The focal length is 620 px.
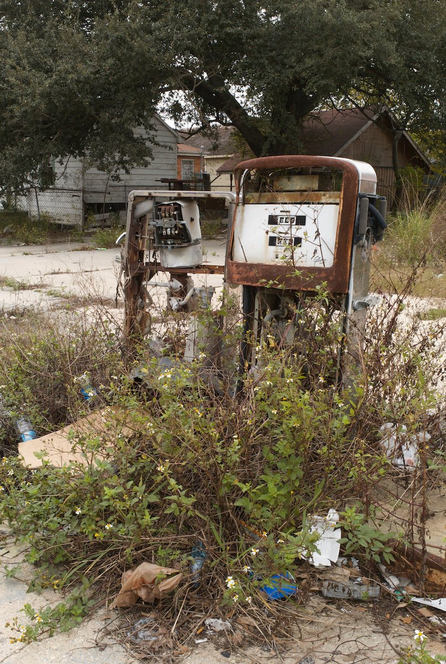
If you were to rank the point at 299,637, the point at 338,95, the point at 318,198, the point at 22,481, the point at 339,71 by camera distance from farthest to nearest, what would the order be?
the point at 338,95, the point at 339,71, the point at 318,198, the point at 22,481, the point at 299,637

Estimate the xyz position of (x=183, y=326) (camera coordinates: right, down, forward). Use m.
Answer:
(-0.27, -0.04, 4.34)

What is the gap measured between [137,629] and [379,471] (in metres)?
1.23

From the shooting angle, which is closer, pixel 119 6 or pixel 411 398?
pixel 411 398

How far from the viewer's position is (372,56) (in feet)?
53.1

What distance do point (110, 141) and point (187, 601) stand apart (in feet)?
48.9

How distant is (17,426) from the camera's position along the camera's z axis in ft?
13.7

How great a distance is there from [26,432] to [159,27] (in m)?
13.6

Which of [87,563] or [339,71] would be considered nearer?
[87,563]

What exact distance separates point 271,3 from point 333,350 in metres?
14.7

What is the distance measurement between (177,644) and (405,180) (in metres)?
22.4

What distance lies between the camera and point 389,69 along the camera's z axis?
16984 millimetres

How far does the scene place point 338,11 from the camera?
14.6 m

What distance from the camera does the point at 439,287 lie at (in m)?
8.40

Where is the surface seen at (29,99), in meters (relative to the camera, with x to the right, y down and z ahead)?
(-4.59, -5.49, 14.62)

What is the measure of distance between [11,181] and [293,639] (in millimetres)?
16037

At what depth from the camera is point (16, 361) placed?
4.39 meters

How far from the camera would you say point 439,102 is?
18141 millimetres

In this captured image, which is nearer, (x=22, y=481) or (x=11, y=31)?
(x=22, y=481)

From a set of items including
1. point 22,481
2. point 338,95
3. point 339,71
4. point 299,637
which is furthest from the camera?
point 338,95

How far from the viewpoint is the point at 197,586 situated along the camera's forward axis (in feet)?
9.05

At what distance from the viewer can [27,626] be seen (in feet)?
8.09

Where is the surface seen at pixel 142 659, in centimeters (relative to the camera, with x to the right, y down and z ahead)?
(-32, 130, 245)
